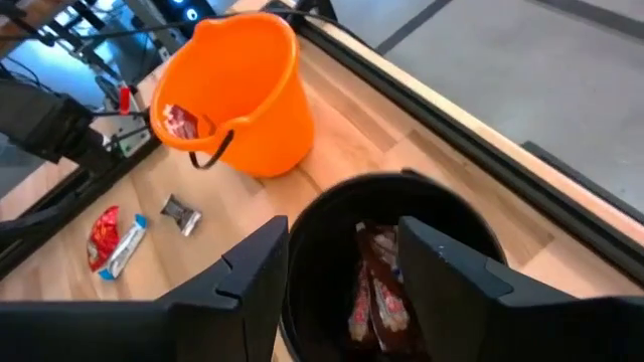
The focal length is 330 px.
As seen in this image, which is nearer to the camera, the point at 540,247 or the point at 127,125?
the point at 540,247

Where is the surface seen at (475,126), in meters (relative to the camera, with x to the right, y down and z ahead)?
(0.160, -0.054, 0.337)

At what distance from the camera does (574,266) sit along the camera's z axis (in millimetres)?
262

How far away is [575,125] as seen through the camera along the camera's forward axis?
110.7 cm

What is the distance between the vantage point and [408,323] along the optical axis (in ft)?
0.792

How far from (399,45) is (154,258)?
1462mm

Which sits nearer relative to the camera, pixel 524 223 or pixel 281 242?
pixel 281 242

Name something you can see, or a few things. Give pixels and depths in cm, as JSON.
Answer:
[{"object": "black bucket", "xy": [324, 252], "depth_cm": 26.8}]

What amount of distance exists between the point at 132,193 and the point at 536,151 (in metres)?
0.739

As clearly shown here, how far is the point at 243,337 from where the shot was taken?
61mm

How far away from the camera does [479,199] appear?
1.022ft

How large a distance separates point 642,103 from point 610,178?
302 mm

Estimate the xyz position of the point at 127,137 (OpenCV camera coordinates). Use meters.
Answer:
(-0.302, -0.065, 0.508)

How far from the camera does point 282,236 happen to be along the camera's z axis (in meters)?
0.091

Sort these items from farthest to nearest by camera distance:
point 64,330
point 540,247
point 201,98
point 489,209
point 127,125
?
1. point 127,125
2. point 201,98
3. point 489,209
4. point 540,247
5. point 64,330

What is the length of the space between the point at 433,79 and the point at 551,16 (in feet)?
1.739

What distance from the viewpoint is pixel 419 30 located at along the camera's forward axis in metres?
1.539

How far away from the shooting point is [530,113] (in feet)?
3.864
